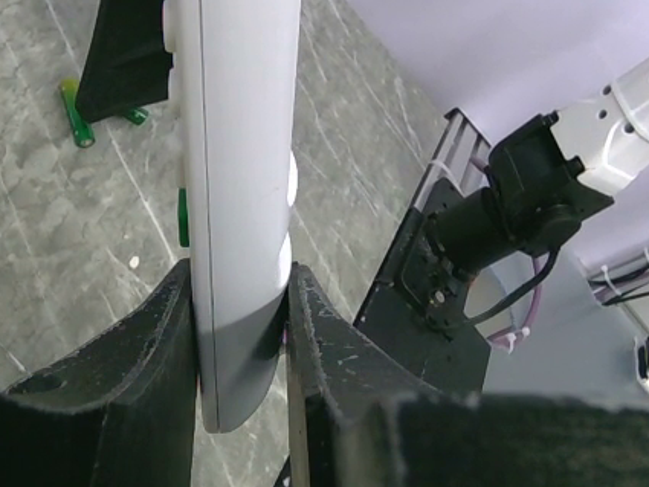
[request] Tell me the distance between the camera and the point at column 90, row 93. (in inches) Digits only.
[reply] 11.1
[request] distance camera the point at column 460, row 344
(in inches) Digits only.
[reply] 20.0
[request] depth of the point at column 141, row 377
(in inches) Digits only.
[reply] 3.0
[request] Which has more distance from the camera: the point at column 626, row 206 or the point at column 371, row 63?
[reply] point at column 626, row 206
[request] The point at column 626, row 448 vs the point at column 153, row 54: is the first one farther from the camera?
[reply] Nope.
